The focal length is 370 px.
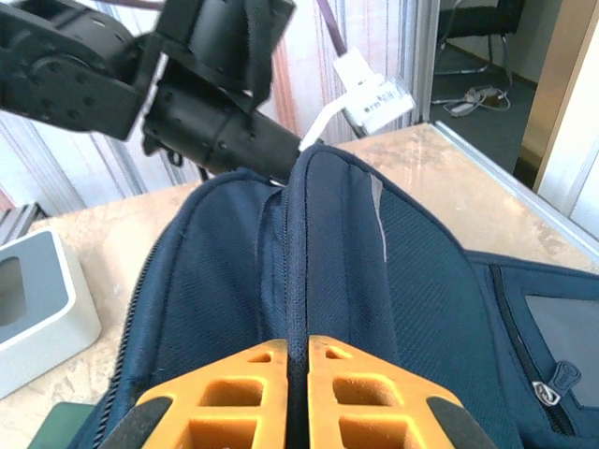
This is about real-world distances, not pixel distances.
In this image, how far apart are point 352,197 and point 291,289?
0.233 feet

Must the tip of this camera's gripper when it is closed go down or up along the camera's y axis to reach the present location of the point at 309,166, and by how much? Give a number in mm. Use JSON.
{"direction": "up", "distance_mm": 55}

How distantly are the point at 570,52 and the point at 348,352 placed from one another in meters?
0.53

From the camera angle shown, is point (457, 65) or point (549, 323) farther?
point (457, 65)

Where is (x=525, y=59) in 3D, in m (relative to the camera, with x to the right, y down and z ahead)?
(1.600, -1.142, 2.560)

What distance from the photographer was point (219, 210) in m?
0.14

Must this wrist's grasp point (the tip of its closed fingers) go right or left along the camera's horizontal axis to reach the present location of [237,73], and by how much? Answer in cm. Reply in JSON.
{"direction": "left", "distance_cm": 3.8}

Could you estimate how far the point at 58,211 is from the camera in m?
0.68

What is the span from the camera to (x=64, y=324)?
14.60 inches

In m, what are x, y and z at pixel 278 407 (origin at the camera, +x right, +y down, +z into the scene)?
(-0.003, 0.031, 0.061)

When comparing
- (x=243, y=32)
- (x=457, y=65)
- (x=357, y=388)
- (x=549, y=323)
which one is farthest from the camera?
(x=457, y=65)

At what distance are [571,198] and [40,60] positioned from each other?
0.61 meters

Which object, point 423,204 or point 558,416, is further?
point 423,204

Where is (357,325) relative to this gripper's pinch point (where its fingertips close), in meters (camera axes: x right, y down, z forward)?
(0.019, 0.000, 0.028)

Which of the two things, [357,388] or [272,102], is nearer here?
[357,388]

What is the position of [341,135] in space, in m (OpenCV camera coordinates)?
(0.081, -0.162, 0.684)

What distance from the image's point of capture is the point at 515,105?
2.32m

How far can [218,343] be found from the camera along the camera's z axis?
0.11 m

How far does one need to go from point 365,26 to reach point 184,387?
628 mm

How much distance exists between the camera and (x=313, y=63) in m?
0.60

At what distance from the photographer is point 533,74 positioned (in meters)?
2.54

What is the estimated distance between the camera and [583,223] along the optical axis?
493 mm

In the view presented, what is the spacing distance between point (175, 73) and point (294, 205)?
0.17m

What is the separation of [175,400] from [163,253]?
63 mm

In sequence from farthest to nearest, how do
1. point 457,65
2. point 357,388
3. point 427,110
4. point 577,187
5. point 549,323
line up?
point 457,65 → point 427,110 → point 577,187 → point 549,323 → point 357,388

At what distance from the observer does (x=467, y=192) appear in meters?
0.51

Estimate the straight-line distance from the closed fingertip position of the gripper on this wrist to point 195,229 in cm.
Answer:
6.1
